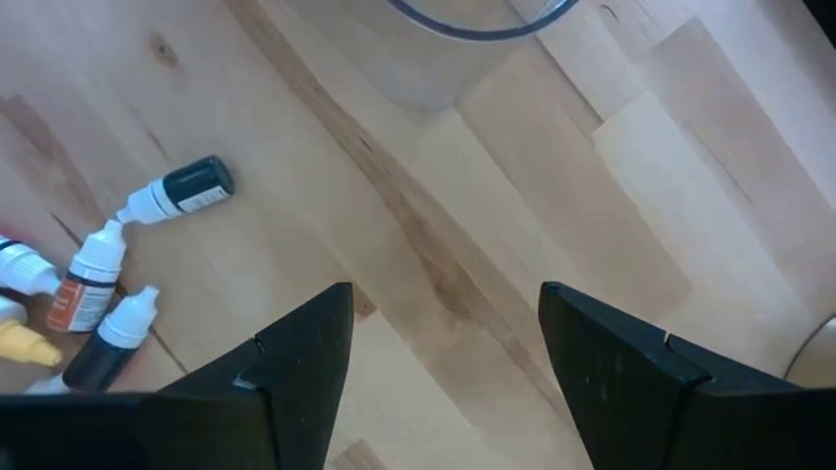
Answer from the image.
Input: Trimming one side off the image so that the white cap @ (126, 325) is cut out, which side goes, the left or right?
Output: left
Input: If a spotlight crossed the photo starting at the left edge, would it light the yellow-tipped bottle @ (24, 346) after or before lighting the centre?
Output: before
